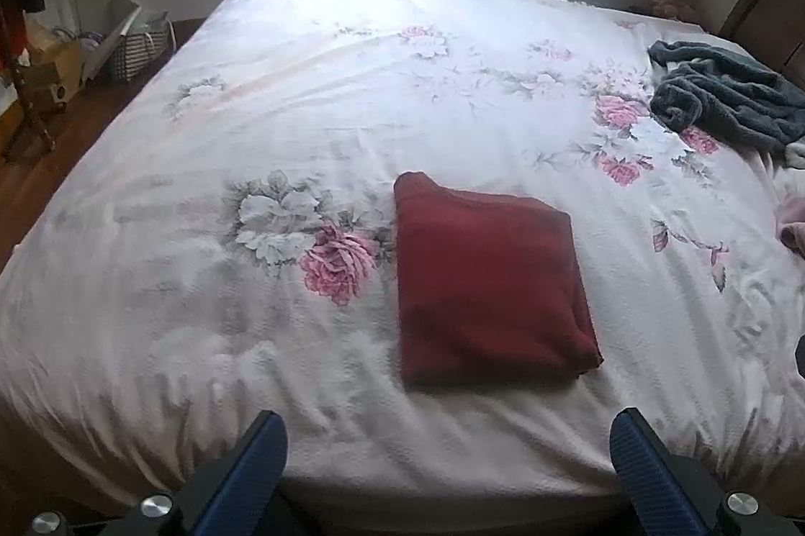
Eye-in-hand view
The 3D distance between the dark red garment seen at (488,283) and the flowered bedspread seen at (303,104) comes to 55 cm.
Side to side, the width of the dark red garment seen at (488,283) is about 24 cm.
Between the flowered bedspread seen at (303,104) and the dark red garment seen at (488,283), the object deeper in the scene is the flowered bedspread.
